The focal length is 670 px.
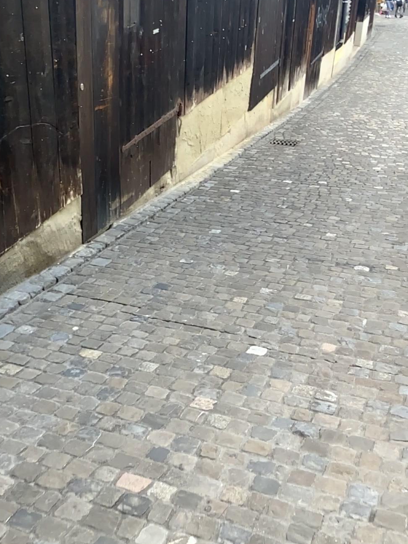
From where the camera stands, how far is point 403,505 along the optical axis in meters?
2.26

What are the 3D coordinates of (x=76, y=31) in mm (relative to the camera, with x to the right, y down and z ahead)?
(-791, -1496, 4149)

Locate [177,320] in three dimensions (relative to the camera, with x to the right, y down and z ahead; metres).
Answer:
(-0.15, 0.26, 3.65)

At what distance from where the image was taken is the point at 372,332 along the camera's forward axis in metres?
3.62

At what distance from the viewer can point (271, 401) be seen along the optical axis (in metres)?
2.88

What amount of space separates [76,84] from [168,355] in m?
2.00

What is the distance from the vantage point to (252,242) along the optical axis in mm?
4969

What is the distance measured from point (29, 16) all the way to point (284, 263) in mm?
2225

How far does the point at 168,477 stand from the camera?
2.34 metres

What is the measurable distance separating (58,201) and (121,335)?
4.29 feet

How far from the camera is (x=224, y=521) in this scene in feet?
7.03

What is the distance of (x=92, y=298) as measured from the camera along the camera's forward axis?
3886mm

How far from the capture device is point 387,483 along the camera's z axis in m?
2.37

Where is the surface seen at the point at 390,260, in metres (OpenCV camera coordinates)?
(1.29, -0.08, 4.73)

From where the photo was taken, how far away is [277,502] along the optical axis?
88.3 inches

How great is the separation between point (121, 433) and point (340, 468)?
0.83 meters
